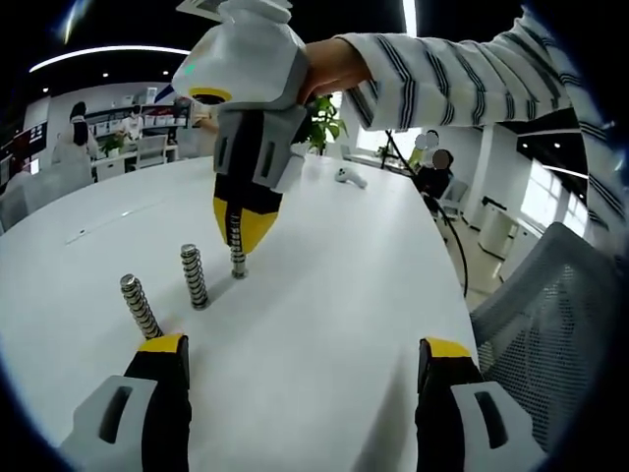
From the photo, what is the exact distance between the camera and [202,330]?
138 mm

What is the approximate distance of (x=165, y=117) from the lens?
11.949 ft

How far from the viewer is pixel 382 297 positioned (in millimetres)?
207

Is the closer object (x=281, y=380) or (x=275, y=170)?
(x=281, y=380)

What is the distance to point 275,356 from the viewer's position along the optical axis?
13.2 cm

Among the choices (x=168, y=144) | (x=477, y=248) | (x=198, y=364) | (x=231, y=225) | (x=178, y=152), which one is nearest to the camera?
(x=198, y=364)

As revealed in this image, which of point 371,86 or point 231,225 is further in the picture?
point 231,225

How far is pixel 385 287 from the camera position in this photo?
222 mm

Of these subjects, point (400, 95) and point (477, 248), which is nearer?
point (400, 95)

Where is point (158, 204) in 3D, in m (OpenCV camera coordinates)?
(-0.320, -0.086, 0.351)

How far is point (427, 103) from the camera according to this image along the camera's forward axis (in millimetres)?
121

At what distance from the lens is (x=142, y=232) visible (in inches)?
9.70

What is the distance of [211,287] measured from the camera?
0.183 meters

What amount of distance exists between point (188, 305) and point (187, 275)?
0.037 m

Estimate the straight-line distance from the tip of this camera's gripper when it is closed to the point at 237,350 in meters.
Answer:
0.060

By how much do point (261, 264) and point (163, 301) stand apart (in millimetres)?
116

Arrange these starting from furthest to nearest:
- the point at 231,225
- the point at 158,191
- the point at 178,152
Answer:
the point at 178,152 > the point at 158,191 > the point at 231,225

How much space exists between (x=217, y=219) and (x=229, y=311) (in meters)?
0.085

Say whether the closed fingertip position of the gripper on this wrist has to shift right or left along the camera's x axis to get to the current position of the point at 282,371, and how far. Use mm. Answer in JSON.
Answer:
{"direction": "left", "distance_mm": 22}

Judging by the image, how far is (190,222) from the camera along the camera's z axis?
11.67 inches

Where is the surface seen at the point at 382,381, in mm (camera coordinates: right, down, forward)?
(54, 99, 120)

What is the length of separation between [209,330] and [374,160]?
3.605 m

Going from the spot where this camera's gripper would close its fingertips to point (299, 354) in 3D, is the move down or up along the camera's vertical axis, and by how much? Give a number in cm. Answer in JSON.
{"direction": "down", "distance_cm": 2.2}

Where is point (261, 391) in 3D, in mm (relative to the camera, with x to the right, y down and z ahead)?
(-30, 94, 106)

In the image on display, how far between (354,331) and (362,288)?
0.063 m

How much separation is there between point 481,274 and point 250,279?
9.223 ft

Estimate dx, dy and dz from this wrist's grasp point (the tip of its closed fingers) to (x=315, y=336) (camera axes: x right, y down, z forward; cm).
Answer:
(0.2, 1.5, 3.9)
